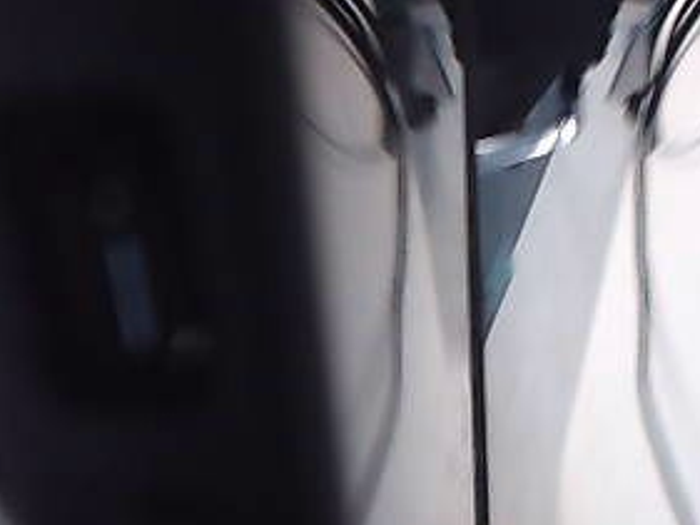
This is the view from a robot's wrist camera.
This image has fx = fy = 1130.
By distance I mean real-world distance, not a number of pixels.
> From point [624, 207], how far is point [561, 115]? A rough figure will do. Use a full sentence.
In the real scene, point [624, 207] and point [561, 115] are separated by 114 centimetres, point to point.
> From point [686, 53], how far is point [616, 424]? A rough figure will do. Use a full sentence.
In the real scene, point [686, 53] and point [616, 424] are separated by 17 centimetres, point to point.
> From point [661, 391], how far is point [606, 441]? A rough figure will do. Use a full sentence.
In the real scene, point [661, 391] and point [606, 441] are separated by 6 centimetres, point to point.
